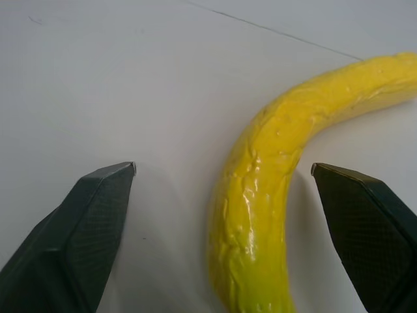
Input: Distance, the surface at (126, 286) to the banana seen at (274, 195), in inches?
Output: 2.2 inches
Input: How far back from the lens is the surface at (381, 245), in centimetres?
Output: 6.2 centimetres
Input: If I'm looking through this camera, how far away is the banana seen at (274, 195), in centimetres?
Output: 7.7 centimetres
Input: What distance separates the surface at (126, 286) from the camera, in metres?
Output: 0.084 metres
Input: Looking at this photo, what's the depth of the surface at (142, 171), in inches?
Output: 4.0 inches
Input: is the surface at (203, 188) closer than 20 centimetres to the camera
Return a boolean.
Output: true
